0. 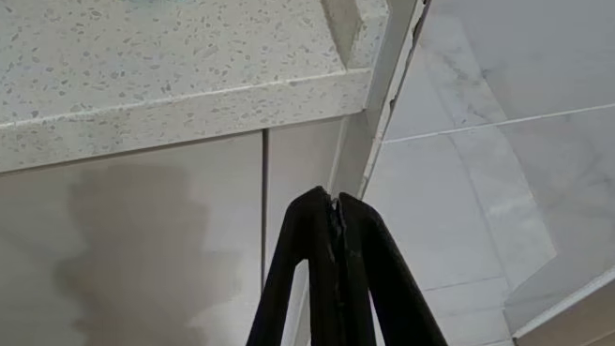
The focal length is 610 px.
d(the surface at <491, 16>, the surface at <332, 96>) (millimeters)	87
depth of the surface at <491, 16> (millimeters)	267
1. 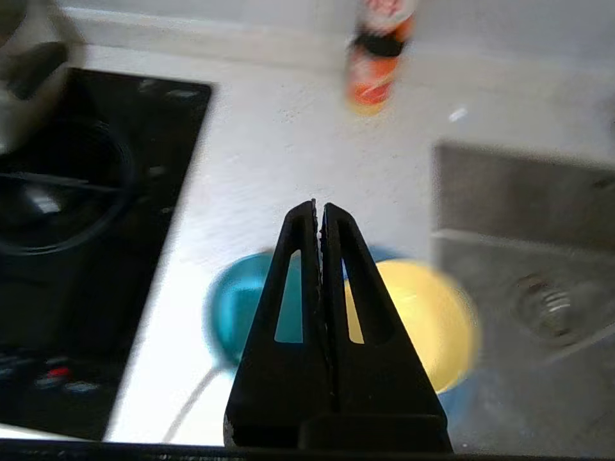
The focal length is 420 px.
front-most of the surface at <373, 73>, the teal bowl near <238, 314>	teal bowl near <238, 314>
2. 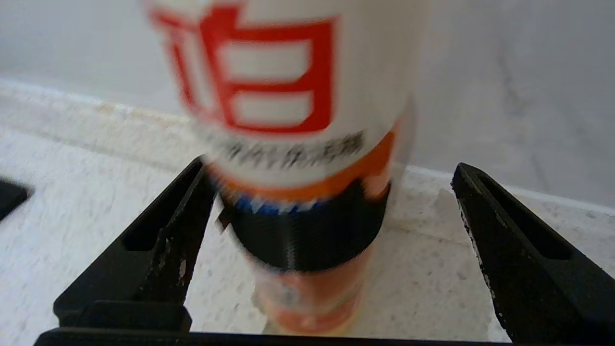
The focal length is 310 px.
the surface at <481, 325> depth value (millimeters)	173
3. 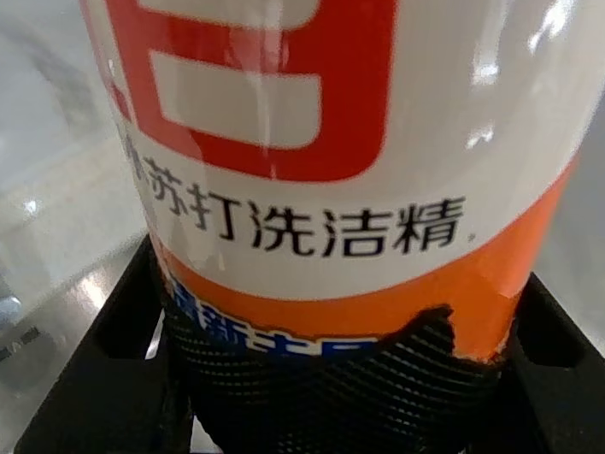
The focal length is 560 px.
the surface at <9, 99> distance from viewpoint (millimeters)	490
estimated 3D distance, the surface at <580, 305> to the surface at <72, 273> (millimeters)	501
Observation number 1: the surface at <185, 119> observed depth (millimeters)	524
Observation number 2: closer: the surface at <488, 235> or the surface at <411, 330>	surface at <488, 235>
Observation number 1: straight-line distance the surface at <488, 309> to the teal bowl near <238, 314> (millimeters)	261
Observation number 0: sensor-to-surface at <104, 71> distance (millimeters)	300
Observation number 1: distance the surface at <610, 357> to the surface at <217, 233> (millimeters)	419
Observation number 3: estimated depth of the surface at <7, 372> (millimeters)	516
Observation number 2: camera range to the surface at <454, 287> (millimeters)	188
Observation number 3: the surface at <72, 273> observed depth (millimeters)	574
